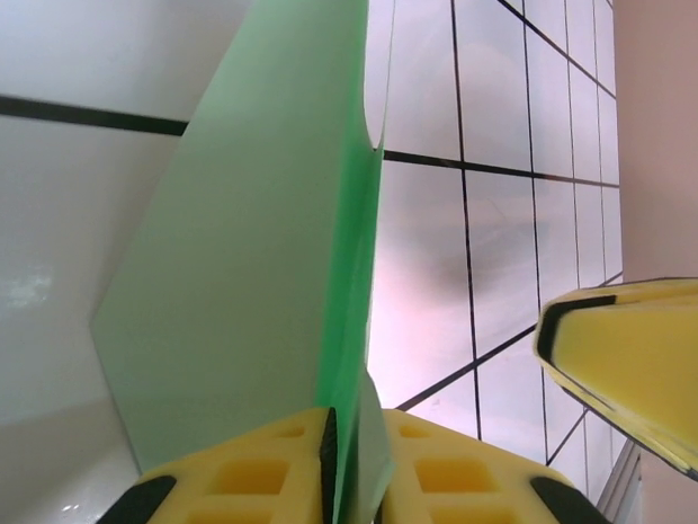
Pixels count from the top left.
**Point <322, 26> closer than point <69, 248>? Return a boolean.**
false

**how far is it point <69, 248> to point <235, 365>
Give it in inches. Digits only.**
2.1

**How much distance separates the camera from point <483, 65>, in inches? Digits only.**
9.5

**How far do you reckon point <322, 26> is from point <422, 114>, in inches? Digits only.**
2.5

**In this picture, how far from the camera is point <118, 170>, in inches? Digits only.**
3.9

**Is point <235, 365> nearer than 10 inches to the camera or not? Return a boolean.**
true

